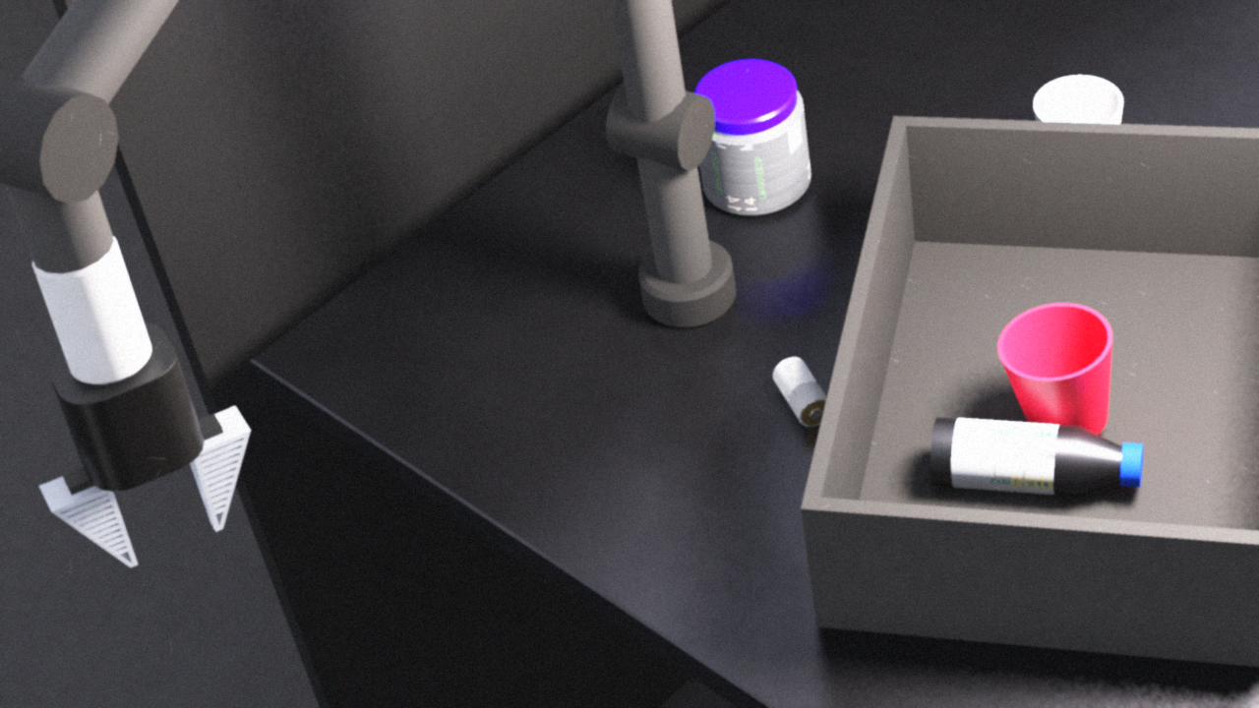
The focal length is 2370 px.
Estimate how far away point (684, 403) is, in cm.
177.8
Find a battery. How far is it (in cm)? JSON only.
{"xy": [801, 390], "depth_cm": 173.5}
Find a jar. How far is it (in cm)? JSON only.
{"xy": [754, 139], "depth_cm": 186.1}
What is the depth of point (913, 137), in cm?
179.2
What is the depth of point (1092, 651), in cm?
156.0
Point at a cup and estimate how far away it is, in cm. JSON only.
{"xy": [1055, 355], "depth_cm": 169.4}
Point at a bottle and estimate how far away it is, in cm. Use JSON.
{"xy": [1029, 457], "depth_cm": 163.0}
